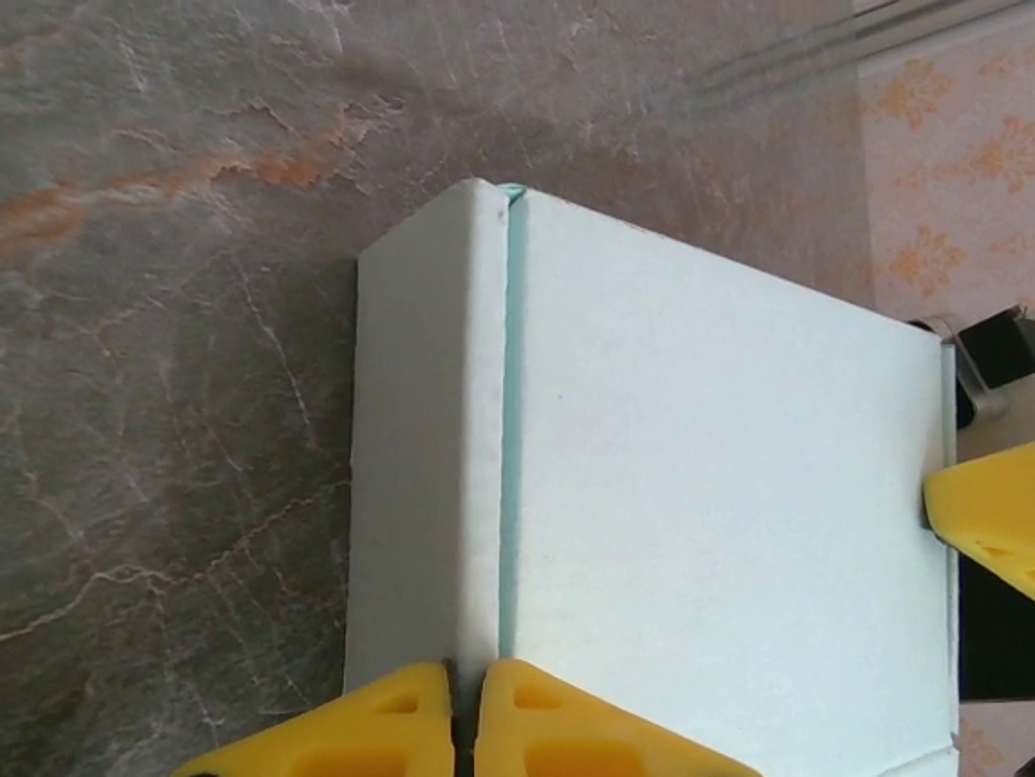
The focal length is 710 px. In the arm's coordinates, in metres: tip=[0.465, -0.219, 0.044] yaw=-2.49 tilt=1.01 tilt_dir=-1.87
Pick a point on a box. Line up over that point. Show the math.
Box: pixel (713, 526)
Spot straight below the gripper: (290, 661)
Error right in the picture ≈ 0.049 m
Error up in the picture ≈ 0.021 m
Picture right, in the arm's axes = (cos(yaw), sin(yaw)) = (cos(-2.49), sin(-2.49)) = (-0.795, -0.606)
Picture up, in the arm's axes = (-sin(yaw), cos(yaw)) = (0.606, -0.795)
Move = error right × picture right + error up × picture up = 0.049 × (-0.795, -0.606) + 0.021 × (0.606, -0.795) = (-0.026, -0.046) m
New position = tip + move = (0.465, -0.219) + (-0.026, -0.046) = (0.439, -0.265) m
Length of the move = √((-0.026)² + (-0.046)²) = 0.053 m
Lined up already (within 0.02 m)? 0.053 ≥ 0.02, so no
